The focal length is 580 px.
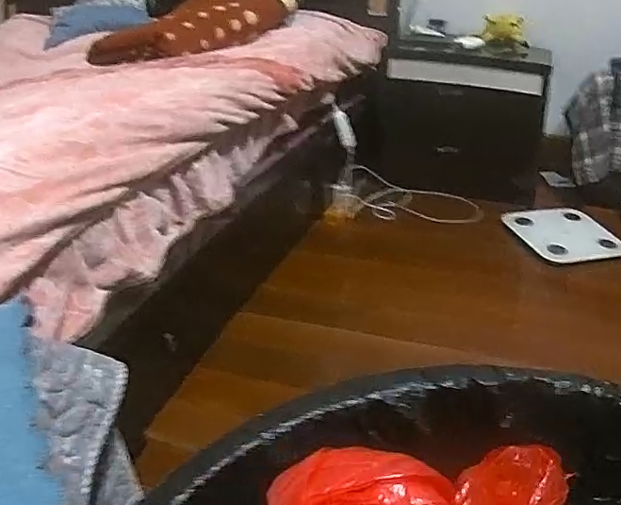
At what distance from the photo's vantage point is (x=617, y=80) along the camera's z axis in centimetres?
151.7

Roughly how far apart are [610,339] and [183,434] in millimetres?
894

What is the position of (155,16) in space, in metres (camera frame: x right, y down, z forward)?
(-0.619, -0.954, 2.110)

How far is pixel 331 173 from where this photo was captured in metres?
1.638

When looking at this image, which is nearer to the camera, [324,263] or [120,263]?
[120,263]

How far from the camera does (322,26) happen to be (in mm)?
1728

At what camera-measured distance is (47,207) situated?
0.748 metres

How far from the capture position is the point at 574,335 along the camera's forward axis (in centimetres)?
113.6

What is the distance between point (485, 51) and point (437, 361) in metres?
1.016

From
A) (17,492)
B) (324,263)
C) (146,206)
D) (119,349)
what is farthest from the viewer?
(324,263)

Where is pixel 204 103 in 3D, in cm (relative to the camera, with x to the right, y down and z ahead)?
(-20.5, -29.0, 107.6)

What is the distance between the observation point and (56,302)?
761mm

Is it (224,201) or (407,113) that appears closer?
(224,201)

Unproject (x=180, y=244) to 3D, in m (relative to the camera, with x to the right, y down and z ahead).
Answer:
(-0.236, -0.019, 1.040)

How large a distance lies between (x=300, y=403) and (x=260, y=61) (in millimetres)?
1175

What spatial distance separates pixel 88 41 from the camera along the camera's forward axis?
1.841 meters

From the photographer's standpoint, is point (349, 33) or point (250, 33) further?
point (349, 33)

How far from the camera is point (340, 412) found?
0.274 m

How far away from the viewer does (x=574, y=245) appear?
4.793 feet

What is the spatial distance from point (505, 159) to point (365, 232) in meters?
0.496

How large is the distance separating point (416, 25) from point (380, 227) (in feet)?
2.682

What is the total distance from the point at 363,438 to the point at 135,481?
400 millimetres

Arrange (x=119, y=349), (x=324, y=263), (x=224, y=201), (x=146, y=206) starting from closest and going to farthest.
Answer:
(x=119, y=349) → (x=146, y=206) → (x=224, y=201) → (x=324, y=263)
